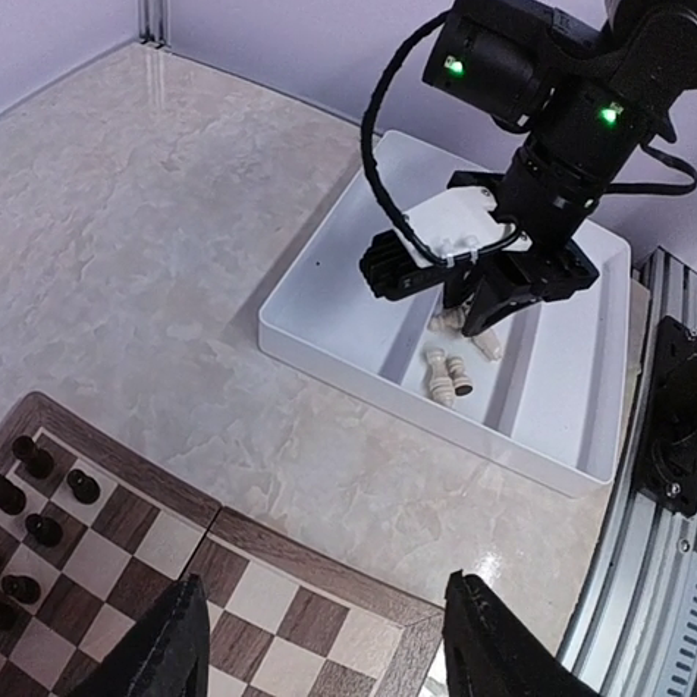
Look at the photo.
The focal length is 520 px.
1. Exercise: find the lateral displacement from the fingertips to the small pawn located at (455, 366). (in centimetres)
9.8 cm to the right.
2. How far is the fingertip position from the white rectangular plastic tray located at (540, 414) in centimetres?
31.3 cm.
3. What's the range from the camera to the small pawn located at (455, 366) in centimetres?
36.4 cm.
4. In the end effector's frame, what displacement reaches the chessboard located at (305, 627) in centimetres?
0.8 cm to the left, 15.4 cm down, 9.4 cm forward.
